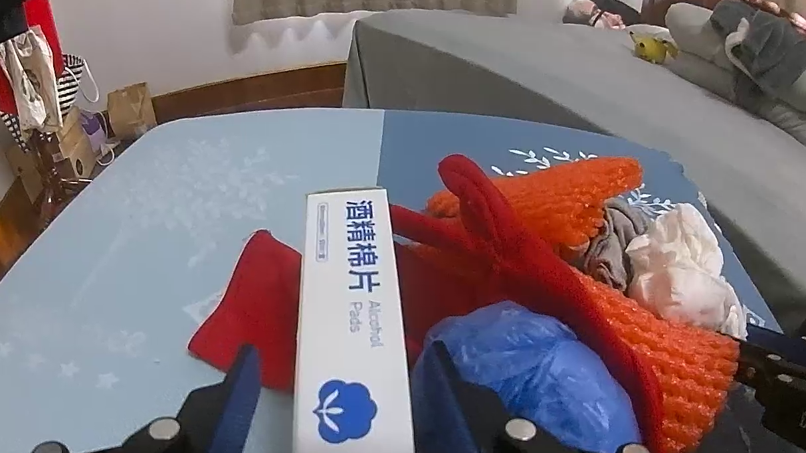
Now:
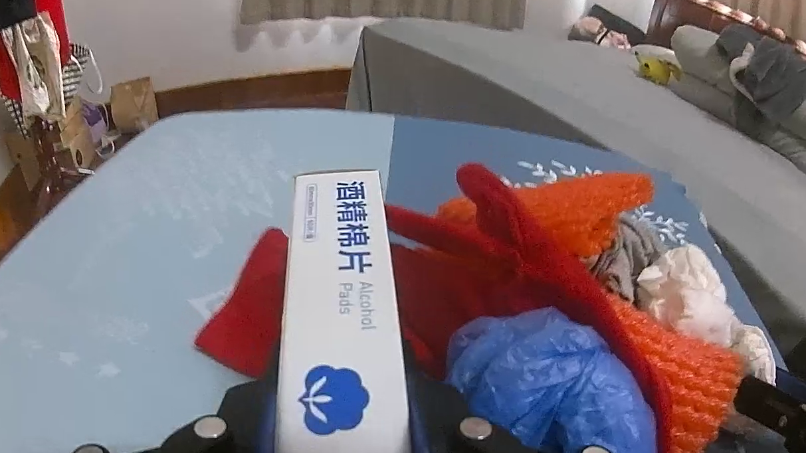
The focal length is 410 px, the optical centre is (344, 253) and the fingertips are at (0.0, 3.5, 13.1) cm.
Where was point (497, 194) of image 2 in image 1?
[476, 189]
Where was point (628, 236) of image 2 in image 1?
[619, 220]
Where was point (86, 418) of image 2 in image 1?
[87, 426]
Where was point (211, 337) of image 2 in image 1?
[205, 342]
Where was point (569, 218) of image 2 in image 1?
[555, 207]
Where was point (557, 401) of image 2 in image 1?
[516, 394]
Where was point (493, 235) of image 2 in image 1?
[472, 231]
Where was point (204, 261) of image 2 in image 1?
[197, 268]
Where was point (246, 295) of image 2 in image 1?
[238, 298]
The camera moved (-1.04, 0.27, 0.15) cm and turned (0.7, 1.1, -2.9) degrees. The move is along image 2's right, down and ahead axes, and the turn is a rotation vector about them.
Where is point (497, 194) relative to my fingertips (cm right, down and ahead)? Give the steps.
In image 1: (476, 189)
Lens distortion: too large to triangulate
Depth by eye ~ 15.7 cm
Right of the camera ~ 6.2 cm
Down from the camera ~ -2.4 cm
From the fingertips = (right, down, depth) - fingertips = (6.2, -2.4, 15.7) - (0.0, 3.5, 13.1) = (6.2, -5.9, 2.6) cm
Would closing now pinch that exact spot? no
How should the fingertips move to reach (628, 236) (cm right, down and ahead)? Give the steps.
In image 1: (619, 220)
Lens distortion: too large to triangulate
Depth by eye ~ 18.1 cm
Right of the camera ~ 15.2 cm
Down from the camera ~ -0.9 cm
From the fingertips = (right, down, depth) - fingertips = (15.2, -0.9, 18.1) - (0.0, 3.5, 13.1) = (15.2, -4.4, 5.0) cm
Would closing now pinch that exact spot? no
